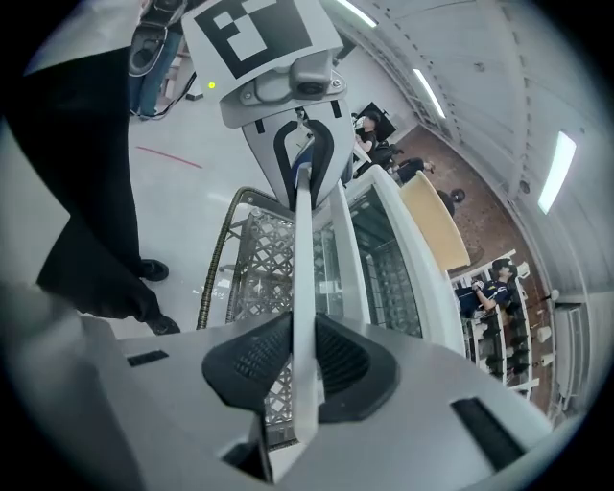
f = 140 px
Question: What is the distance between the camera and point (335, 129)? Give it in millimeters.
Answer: 117 mm

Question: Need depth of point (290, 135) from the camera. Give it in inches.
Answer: 93.9 in

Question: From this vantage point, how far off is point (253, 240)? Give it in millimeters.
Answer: 364 mm

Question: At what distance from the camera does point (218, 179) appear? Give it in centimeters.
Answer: 112.5 cm

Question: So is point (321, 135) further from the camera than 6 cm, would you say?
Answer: yes

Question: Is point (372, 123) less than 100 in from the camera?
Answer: yes

